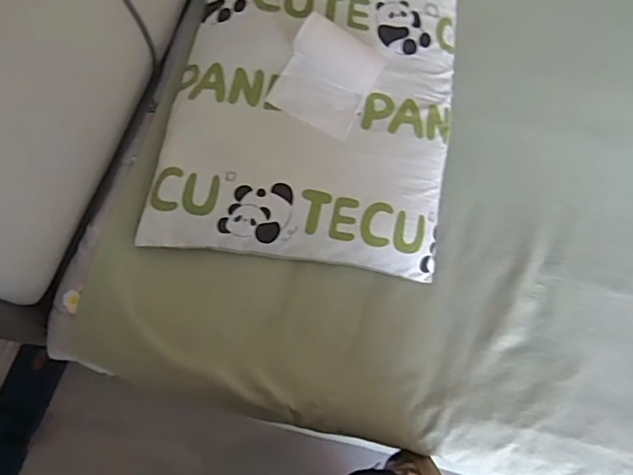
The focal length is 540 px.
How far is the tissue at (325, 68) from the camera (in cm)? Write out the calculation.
Opposite edges: (349, 32), (303, 122)
Real span ≈ 14.7 cm
Span in pixels = √((349 − 303)² + (122 − 32)²) = 101 px
Distance = focal length × real span ÷ span in pixels = 540 × 14.7 ÷ 101 = 78.6 cm
